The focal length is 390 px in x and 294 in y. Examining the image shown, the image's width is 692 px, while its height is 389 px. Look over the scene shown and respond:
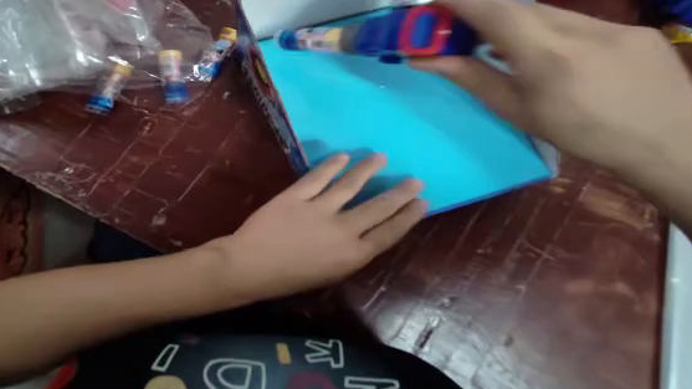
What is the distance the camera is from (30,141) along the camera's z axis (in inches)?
12.23

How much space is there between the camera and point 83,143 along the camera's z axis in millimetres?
326

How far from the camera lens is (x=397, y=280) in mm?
416

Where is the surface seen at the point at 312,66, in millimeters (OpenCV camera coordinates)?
(-27, -148, 328)

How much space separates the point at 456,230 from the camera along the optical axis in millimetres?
427

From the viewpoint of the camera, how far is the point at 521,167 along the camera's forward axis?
0.37 metres

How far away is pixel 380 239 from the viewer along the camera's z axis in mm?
315

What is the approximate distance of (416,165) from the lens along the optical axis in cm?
34.7

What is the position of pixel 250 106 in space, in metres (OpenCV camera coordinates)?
(-0.091, -0.112, 0.361)

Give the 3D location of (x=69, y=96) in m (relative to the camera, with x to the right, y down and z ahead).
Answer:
(-0.264, -0.117, 0.312)

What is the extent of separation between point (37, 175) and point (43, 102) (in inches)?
3.65

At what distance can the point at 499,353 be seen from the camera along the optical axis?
0.45m

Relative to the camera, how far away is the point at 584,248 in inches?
18.33
